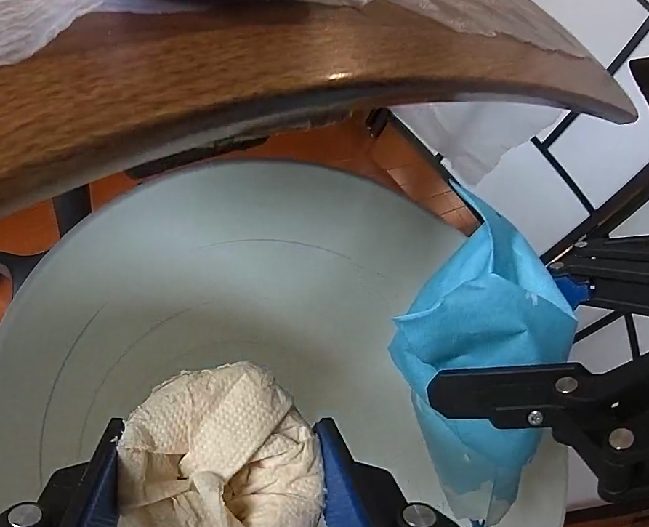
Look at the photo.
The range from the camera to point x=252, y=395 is 107 mm.
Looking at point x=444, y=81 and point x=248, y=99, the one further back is point x=444, y=81.
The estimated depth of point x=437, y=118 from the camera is 465 mm.
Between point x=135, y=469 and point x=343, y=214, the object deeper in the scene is point x=343, y=214.
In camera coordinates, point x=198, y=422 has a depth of 102 mm.
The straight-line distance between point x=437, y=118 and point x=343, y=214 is 296 mm.
